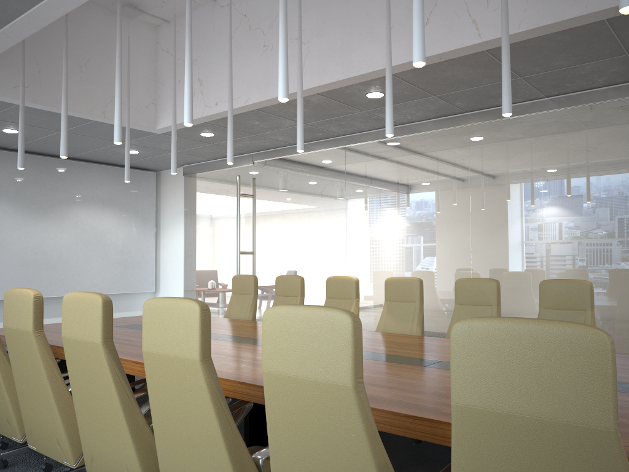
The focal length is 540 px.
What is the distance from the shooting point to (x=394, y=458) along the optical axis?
433 centimetres

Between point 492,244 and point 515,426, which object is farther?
point 492,244

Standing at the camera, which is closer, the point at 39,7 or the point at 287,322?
the point at 287,322

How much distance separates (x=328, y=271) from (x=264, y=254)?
1427mm

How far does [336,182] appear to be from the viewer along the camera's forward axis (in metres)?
8.49

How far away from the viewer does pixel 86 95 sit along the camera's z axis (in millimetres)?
7076

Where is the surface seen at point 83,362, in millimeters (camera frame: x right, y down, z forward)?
(-1281, 699, 3018)

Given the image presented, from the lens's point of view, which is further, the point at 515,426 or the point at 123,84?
the point at 123,84

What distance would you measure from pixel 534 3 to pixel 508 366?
13.1 ft

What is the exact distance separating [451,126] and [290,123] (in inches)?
86.3

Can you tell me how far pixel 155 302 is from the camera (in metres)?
2.56

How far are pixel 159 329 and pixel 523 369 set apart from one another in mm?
1660

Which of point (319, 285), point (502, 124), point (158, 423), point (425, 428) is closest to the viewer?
point (425, 428)

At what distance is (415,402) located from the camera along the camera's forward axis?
102 inches

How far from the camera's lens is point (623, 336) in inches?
233

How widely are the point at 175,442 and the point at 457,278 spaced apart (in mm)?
5245

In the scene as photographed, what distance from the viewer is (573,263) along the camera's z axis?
6277 mm

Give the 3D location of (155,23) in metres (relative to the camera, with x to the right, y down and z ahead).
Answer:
(-2.27, -3.04, 7.79)

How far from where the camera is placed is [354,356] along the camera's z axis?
72.6 inches

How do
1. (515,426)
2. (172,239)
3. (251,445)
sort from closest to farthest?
1. (515,426)
2. (251,445)
3. (172,239)

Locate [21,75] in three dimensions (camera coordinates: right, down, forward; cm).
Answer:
(-331, -181, 615)

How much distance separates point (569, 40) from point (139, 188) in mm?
8543

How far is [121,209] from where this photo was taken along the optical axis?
10721 millimetres
